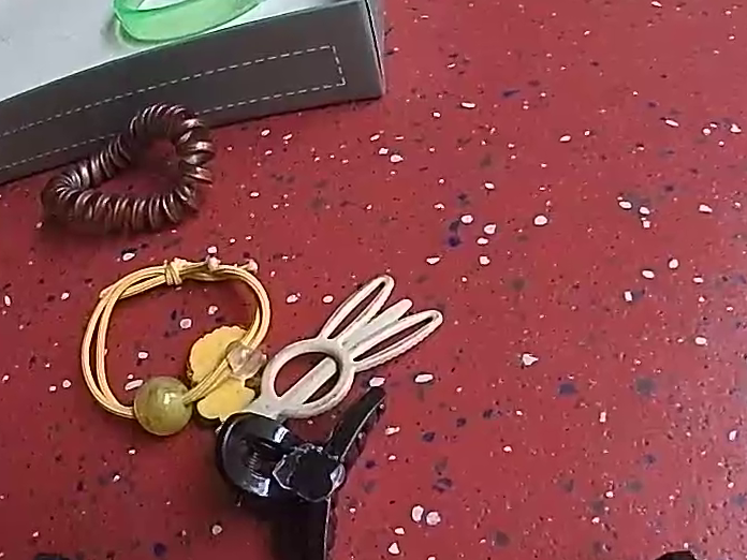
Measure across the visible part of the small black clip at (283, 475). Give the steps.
Real span ≈ 2.3 cm
Opposite edges: (215, 456), (336, 491)
Apparent span = √((336 - 215)² + (491 - 456)²) = 126 px
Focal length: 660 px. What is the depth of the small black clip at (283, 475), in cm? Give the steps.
Distance from the camera = focal length × real span / apparent span = 660 × 2.3 / 126 = 12.0 cm
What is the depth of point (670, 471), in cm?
12.3
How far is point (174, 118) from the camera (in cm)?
17.3
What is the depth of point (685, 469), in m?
0.122
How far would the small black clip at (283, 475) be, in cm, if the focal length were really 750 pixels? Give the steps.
Distance from the camera = focal length × real span / apparent span = 750 × 2.3 / 126 = 13.7 cm
